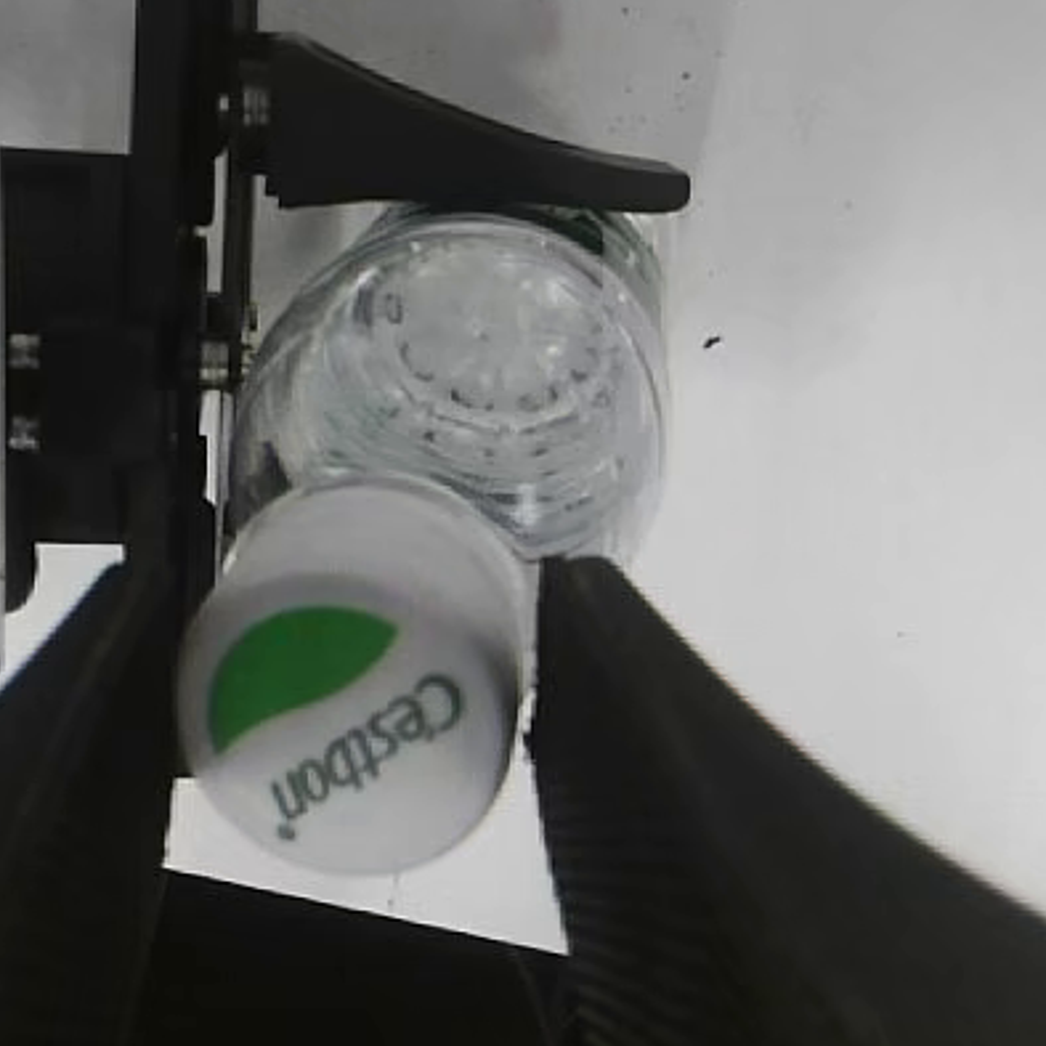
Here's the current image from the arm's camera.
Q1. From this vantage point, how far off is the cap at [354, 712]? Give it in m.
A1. approx. 0.113 meters

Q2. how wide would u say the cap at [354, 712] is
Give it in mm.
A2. approx. 30 millimeters

